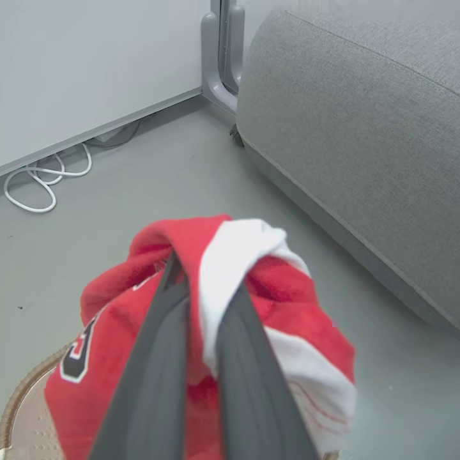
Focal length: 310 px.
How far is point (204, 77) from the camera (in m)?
0.759
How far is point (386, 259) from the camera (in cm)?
41.5
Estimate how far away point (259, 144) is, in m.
0.553
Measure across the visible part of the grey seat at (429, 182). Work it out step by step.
Actual size ~ 36.3 cm
Edge pixels: (421, 316), (439, 22)
Size in pixels = sqrt((439 - 421)**2 + (316 - 22)**2) = 295 px
